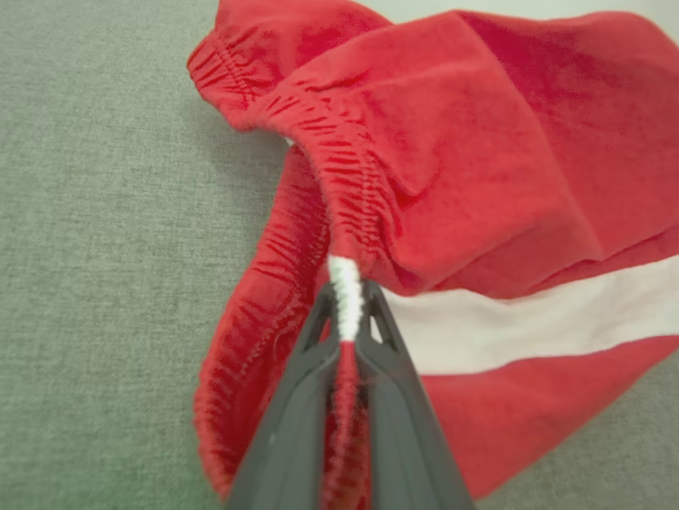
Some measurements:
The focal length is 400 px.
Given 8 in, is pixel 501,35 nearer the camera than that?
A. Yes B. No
A. Yes

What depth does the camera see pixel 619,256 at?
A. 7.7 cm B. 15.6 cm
B. 15.6 cm

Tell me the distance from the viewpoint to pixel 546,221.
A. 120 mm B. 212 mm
A. 120 mm

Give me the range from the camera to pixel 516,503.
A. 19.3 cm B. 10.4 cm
B. 10.4 cm

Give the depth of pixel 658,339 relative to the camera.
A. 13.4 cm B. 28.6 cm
A. 13.4 cm

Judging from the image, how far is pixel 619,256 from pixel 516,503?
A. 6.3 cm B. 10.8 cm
B. 10.8 cm

